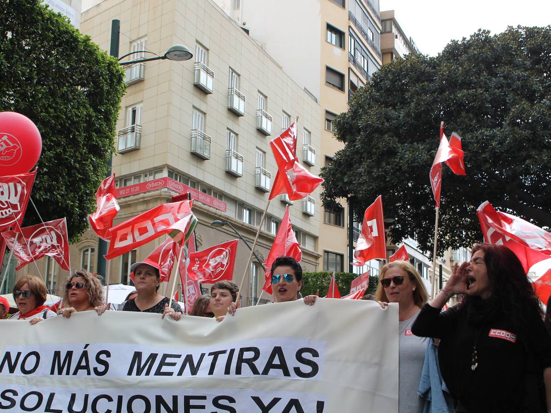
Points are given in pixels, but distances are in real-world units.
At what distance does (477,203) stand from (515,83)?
11.6 ft

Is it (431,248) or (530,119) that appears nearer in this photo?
(530,119)

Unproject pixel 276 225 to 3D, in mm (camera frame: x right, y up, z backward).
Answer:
(37, -1010, -34313)

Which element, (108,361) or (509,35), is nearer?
(108,361)

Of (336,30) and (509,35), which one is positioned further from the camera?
(336,30)

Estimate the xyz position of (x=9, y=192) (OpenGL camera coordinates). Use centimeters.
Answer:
(-283, 15, -671)

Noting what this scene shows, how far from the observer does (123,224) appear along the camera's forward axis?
6148mm

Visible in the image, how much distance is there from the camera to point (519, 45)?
62.5 feet

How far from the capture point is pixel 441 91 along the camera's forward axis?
744 inches

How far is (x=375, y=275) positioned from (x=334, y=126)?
21.2 metres

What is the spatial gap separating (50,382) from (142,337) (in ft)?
2.38

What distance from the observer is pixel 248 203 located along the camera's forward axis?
3101 centimetres

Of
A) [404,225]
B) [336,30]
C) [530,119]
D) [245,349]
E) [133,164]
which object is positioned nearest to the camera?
[245,349]

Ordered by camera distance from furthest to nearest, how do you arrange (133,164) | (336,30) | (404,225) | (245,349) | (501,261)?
(336,30) > (133,164) > (404,225) > (245,349) > (501,261)

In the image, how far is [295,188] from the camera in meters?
6.49

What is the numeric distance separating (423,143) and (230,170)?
12508mm

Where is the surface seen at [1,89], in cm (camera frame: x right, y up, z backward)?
(-578, 247, -1330)

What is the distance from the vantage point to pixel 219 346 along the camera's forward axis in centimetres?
433

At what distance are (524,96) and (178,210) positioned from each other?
14.4m

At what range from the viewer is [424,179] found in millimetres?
18544

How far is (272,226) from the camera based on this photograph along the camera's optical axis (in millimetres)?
33656

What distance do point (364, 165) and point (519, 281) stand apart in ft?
53.5

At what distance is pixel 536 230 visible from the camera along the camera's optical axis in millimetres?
6211
